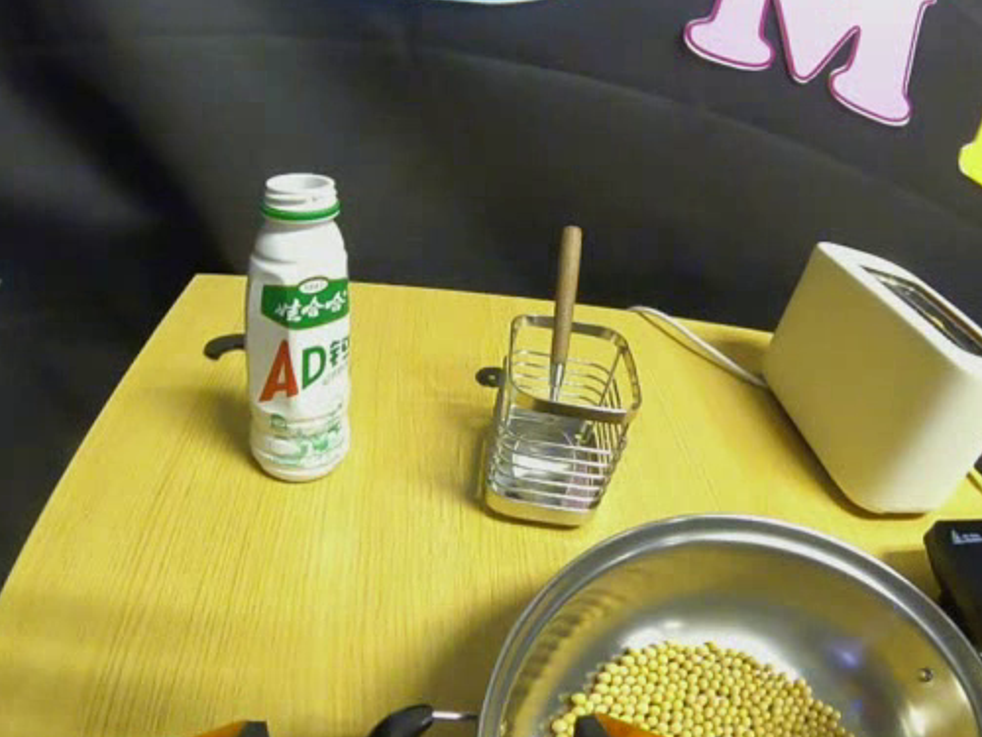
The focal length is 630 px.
In image coordinates where x increases rightward, what sign, negative or positive, does the horizontal displacement from the handle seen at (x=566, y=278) to the small white plastic bottle seen at (x=295, y=262) have?
negative
Starting your eye at the handle in the image and moving it to the small white plastic bottle seen at (x=295, y=262), does your gaze move left or right?
left
